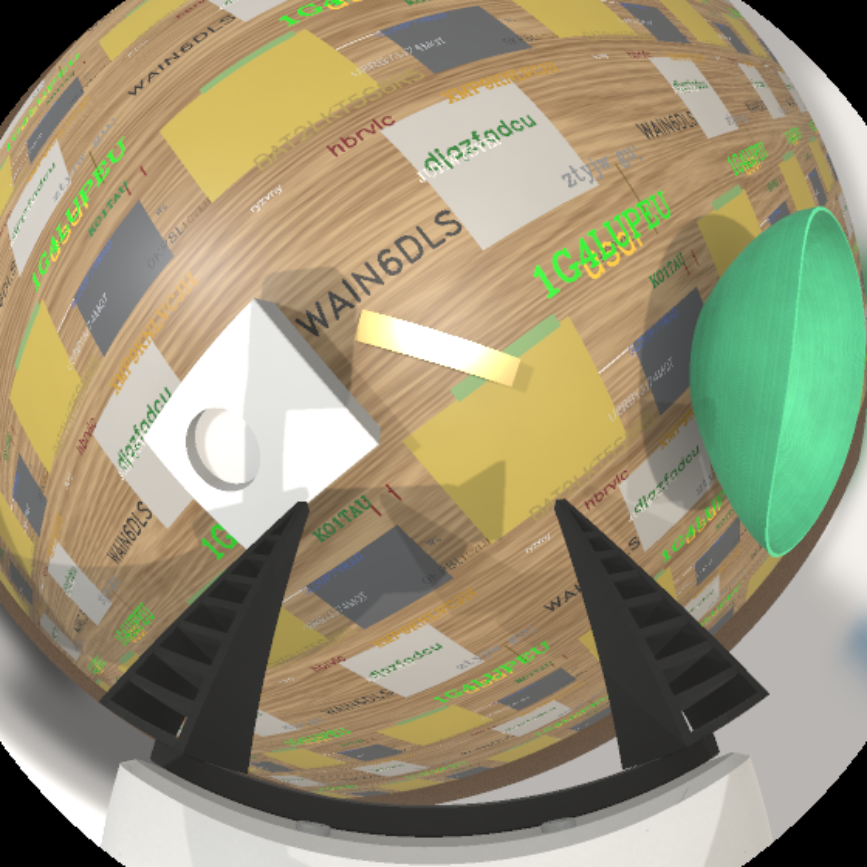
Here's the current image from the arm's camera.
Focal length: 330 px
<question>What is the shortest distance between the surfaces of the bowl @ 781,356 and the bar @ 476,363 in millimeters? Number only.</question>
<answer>94</answer>
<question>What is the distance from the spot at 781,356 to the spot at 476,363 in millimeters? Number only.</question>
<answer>119</answer>
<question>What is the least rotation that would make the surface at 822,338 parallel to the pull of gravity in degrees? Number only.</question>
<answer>25</answer>
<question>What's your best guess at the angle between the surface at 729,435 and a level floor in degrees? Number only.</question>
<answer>69</answer>
